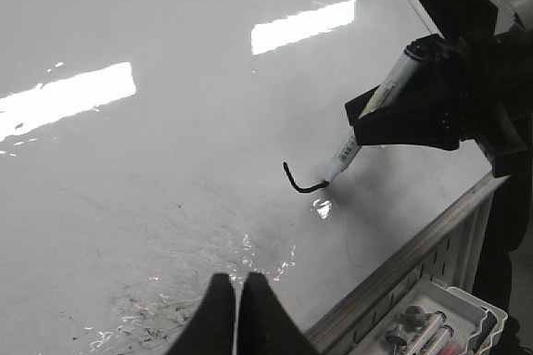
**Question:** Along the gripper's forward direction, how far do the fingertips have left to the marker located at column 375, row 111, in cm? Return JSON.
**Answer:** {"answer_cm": 24}

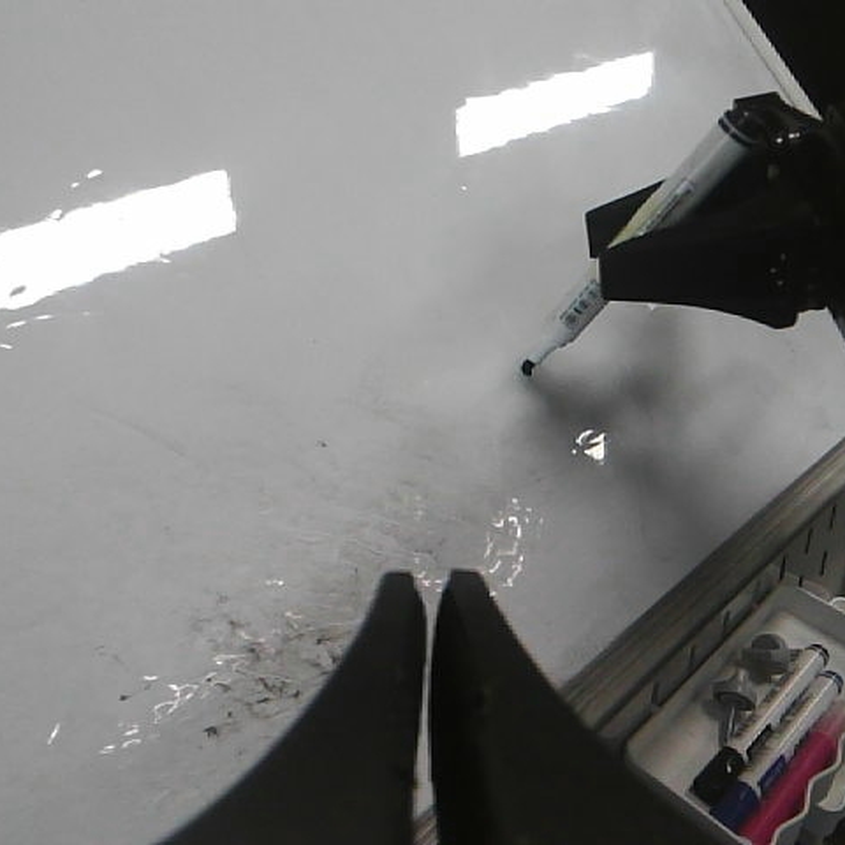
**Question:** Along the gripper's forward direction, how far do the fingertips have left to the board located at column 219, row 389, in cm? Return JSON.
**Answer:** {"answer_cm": 19}

